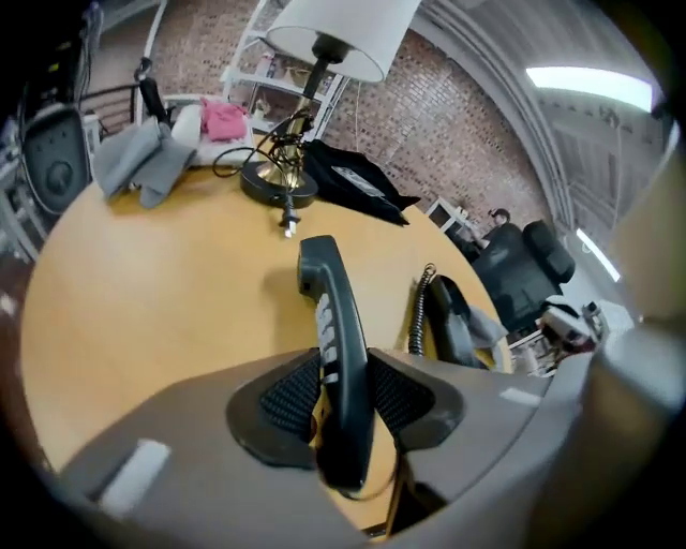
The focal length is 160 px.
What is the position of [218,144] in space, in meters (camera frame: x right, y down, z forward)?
(-0.218, -0.226, 0.200)

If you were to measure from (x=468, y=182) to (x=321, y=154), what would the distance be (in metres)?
2.620

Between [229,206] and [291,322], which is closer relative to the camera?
[291,322]

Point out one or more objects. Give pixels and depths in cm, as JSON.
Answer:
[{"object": "black handset", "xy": [333, 323], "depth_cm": 9.7}]

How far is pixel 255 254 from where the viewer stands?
157 millimetres

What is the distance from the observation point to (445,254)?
426mm

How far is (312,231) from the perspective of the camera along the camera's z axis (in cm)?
22.0

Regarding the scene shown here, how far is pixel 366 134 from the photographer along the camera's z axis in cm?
160.9

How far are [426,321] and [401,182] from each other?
2362 mm

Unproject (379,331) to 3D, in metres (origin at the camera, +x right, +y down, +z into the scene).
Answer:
(0.043, 0.067, 0.165)

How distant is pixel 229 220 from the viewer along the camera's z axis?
0.549 ft

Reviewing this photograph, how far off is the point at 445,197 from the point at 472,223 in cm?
55.9

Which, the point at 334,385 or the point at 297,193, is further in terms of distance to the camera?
the point at 297,193

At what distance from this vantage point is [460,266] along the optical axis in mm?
434

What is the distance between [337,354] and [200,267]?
5.55 inches

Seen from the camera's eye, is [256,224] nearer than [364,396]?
No

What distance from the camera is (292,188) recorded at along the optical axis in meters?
0.221

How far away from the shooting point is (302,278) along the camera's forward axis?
0.389 feet
